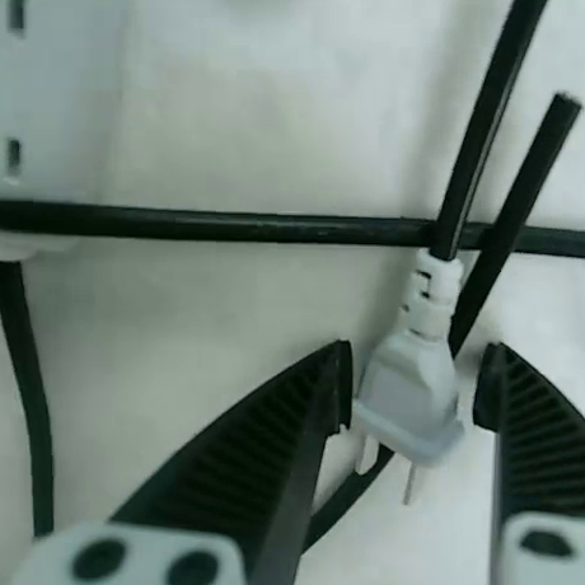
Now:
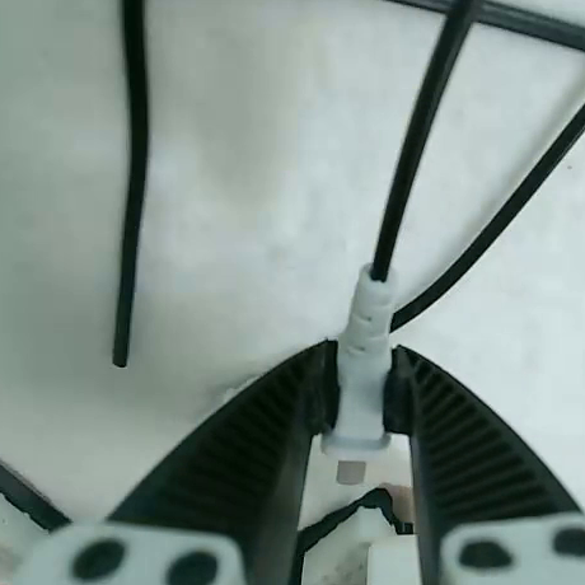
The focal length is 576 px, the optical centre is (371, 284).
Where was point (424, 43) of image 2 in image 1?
[349, 278]
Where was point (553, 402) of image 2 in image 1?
out of view
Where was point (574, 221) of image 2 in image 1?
hidden
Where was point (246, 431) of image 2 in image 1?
on the gripper
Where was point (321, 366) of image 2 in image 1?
on the gripper
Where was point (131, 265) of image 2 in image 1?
hidden
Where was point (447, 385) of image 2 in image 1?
on the gripper
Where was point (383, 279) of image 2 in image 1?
moved
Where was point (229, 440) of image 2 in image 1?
on the gripper
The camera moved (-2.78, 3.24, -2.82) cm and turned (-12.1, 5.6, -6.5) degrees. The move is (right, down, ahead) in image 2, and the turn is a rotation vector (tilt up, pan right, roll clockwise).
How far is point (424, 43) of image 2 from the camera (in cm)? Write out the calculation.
Same point in image 1: (349, 278)
Lens distortion: small
Without the rotation = (349, 278) rotated by (12.1, -5.6, 6.5) degrees = (299, 148)
Disparity in x = 299 - 424 = -125 px
Pixels from centre = 299 - 371 = -72 px
Depth = (focal length · move right - pixels from centre · move ahead) / disparity = (576 · (-2.78) - (-72) · (-2.82)) / (-125) = (-1601.28 - 203.04) / (-125) = -1804.32 / (-125) = 14.4 cm
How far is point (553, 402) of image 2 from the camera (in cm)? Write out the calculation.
Same point in image 1: out of view, so can't triangulate
Depth by eye ≈ 21.9 cm
